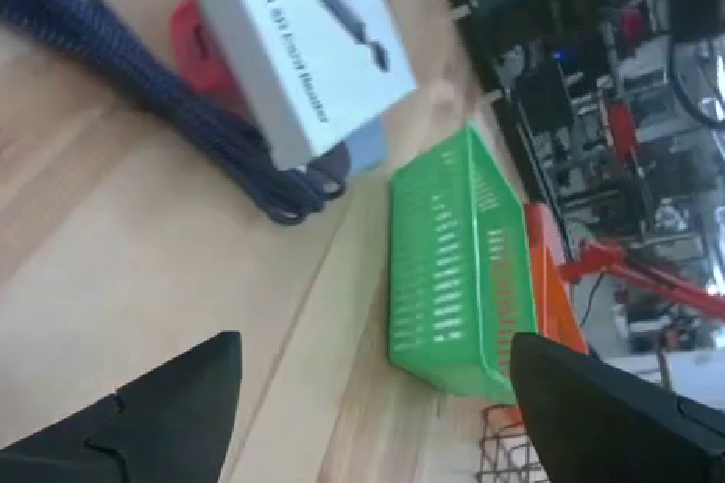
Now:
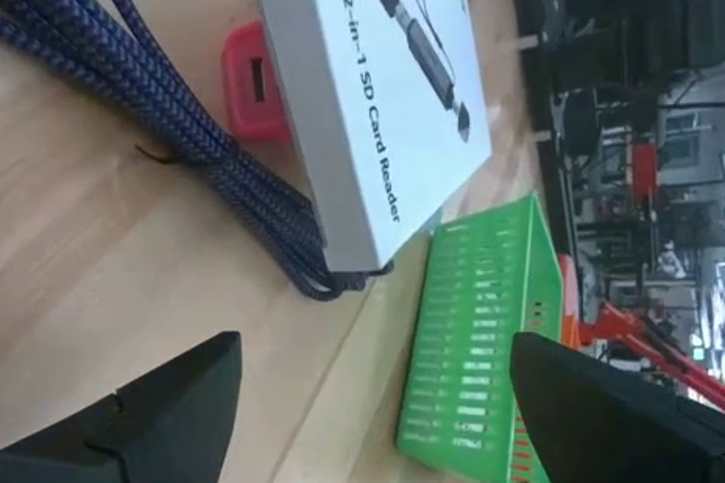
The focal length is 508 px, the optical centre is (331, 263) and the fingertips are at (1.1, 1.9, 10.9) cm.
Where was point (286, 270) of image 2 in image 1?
[257, 202]
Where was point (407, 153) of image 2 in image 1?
[327, 73]
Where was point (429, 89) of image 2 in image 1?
[338, 25]
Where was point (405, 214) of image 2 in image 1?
[334, 118]
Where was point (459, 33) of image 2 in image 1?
out of view
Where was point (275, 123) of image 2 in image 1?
[221, 75]
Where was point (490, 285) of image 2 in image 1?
[445, 207]
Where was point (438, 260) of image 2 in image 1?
[399, 200]
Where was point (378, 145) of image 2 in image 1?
[296, 63]
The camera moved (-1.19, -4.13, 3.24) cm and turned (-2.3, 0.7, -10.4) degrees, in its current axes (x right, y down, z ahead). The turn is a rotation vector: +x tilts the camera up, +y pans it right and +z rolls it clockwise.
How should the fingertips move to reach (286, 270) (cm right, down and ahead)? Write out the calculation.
Match in image 1: (257, 202)
Lens distortion: small
Without the rotation = (257, 202) rotated by (2.3, -0.7, 10.4) degrees = (264, 168)
Shift in y = 168 - 270 = -102 px
Pixels from centre = 168 - 263 = -95 px
Depth = (focal length · move down - pixels from centre · move ahead) / shift = (508 · (-4.13) - (-95) · 3.24) / (-102) = (-2098.04 - (-307.8)) / (-102) = -1790.24 / (-102) = 17.6 cm
Right of the camera = (x - centre x) · depth / focal length = (286 - 331) · 17.6 / 508 = -1.6 cm
Down from the camera = (y - centre y) · depth / focal length = (270 - 263) · 17.6 / 508 = 0.2 cm
From the fingertips = (right, down, depth) - fingertips = (-1.6, 0.2, 17.6) - (1.1, 1.9, 10.9) = (-2.7, -1.7, 6.7) cm
Is that point where the fingertips would close? no
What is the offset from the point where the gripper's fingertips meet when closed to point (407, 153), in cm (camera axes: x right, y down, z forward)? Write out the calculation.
Match in image 1: (327, 73)
Lens distortion: small
Without the rotation = (327, 73) rotated by (2.3, -0.7, 10.4) degrees = (357, 51)
Shift in y = 51 - 153 = -102 px
Pixels from centre = 51 - 263 = -212 px
Depth = (focal length · move down - pixels from centre · move ahead) / shift = (508 · (-4.13) - (-212) · 3.24) / (-102) = (-2098.04 - (-686.88)) / (-102) = -1411.16 / (-102) = 13.8 cm
Right of the camera = (x - centre x) · depth / focal length = (407 - 331) · 13.8 / 508 = 2.1 cm
Down from the camera = (y - centre y) · depth / focal length = (153 - 263) · 13.8 / 508 = -3.0 cm
From the fingertips = (right, down, depth) - fingertips = (2.1, -3.0, 13.8) - (1.1, 1.9, 10.9) = (1.0, -4.9, 2.9) cm
Is that point where the fingertips would close? no
